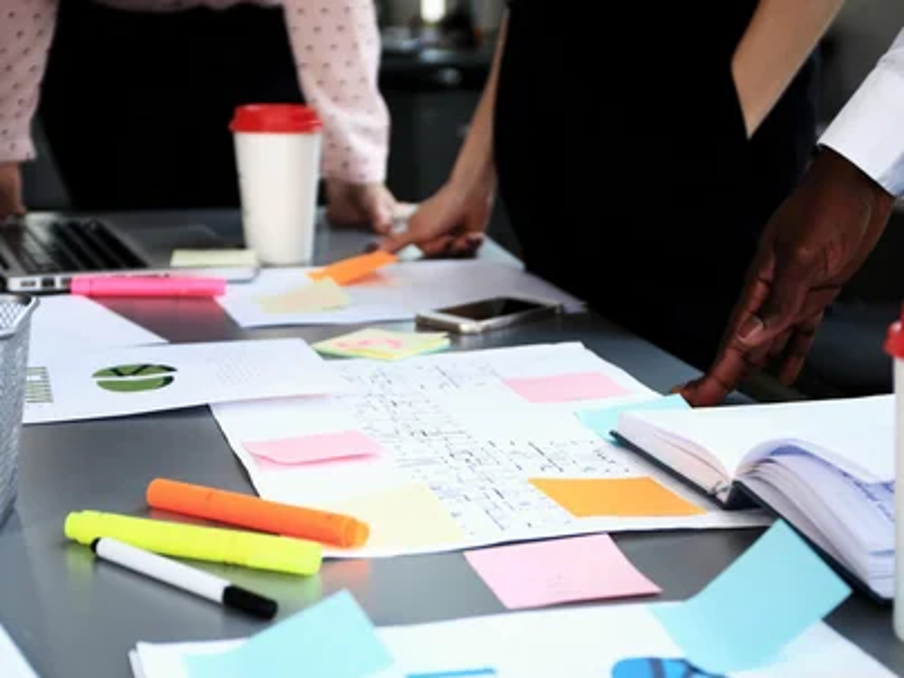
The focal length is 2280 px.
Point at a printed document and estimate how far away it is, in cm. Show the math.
Pixel: (466, 450)
Opposite edges: (224, 432), (766, 518)
Span in the image = √((766 - 224)² + (518 - 432)²) = 549 px
Actual span ≈ 28.4 cm
Depth = focal length · actual span / span in the image = 2280 · 28.4 / 549 = 117.9 cm
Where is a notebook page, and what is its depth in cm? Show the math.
Pixel: (791, 424)
Opposite edges: (623, 424), (893, 437)
Span in the image = √((893 - 623)² + (437 - 424)²) = 270 px
Actual span ≈ 13.2 cm
Depth = focal length · actual span / span in the image = 2280 · 13.2 / 270 = 111.5 cm
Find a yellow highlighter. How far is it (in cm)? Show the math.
Pixel: (198, 542)
Opposite edges: (66, 522), (321, 560)
Span in the image = √((321 - 66)² + (560 - 522)²) = 258 px
Actual span ≈ 11.7 cm
Depth = focal length · actual span / span in the image = 2280 · 11.7 / 258 = 103.4 cm
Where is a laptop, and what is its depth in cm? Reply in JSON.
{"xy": [54, 236], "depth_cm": 174.2}
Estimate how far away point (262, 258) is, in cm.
168.9
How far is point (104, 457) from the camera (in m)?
1.187
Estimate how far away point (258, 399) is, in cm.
128.0
